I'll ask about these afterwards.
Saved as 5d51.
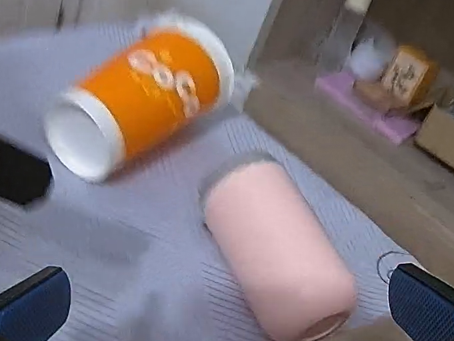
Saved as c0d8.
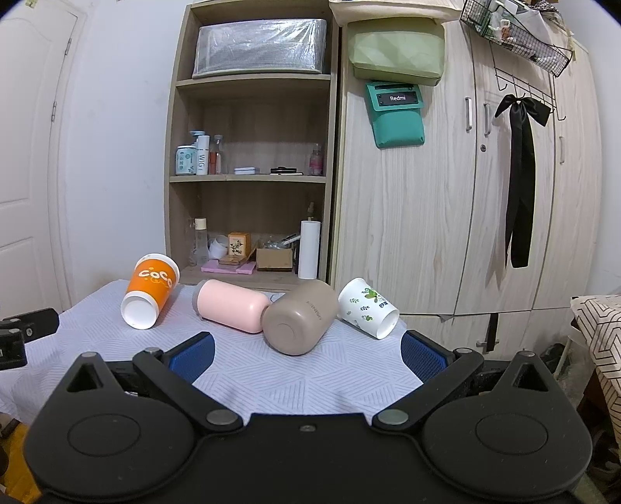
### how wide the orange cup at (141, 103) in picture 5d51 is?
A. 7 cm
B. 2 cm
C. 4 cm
A

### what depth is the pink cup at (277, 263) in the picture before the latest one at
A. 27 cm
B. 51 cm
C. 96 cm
A

